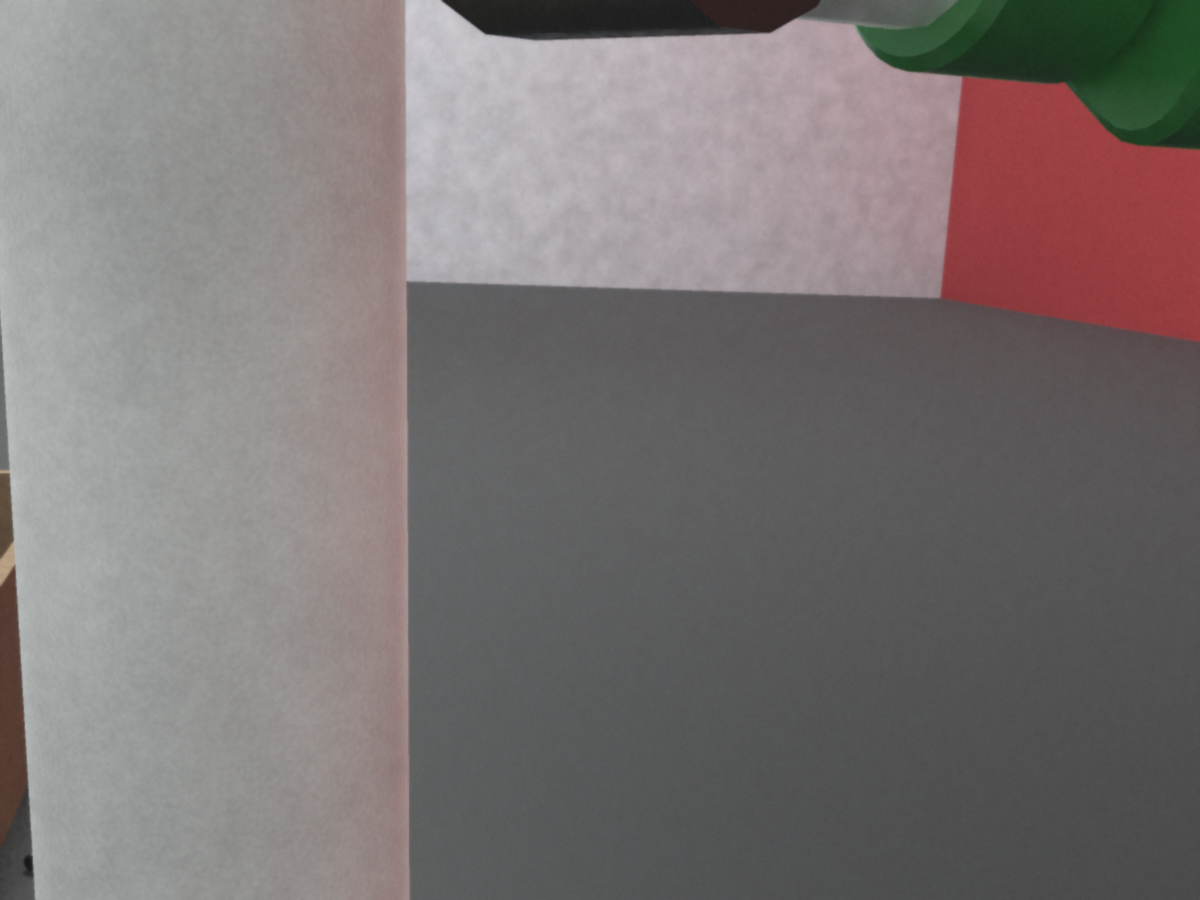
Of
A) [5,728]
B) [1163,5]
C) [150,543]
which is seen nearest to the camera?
[150,543]

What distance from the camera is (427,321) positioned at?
3.11 metres

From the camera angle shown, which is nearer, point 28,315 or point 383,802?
point 28,315

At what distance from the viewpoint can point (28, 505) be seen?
0.18 meters

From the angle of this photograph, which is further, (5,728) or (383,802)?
(5,728)

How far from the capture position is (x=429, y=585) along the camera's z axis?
3.839 feet

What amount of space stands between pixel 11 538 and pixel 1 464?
0.64 metres

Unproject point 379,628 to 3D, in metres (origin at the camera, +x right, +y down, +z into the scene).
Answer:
(-0.026, 0.021, 0.185)

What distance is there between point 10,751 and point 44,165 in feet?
2.01

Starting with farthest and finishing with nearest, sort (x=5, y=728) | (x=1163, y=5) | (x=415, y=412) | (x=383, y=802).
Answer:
(x=415, y=412)
(x=5, y=728)
(x=1163, y=5)
(x=383, y=802)

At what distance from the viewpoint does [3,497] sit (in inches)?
35.72

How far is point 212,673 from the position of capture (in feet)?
0.56

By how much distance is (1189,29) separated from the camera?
32.0 centimetres

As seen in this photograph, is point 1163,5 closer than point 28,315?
No

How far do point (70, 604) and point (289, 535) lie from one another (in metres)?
0.03

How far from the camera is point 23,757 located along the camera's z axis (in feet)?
2.47

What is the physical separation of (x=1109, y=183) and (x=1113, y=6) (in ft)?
13.04

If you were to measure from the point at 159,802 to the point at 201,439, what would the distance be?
0.04m

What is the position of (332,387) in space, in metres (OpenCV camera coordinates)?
(-0.030, -0.007, 0.173)

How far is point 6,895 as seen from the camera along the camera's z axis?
0.65 m

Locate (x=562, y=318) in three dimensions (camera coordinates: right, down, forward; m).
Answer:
(-0.081, -0.283, 3.351)

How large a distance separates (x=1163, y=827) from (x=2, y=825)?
56.7 cm

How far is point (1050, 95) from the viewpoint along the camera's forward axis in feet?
14.01
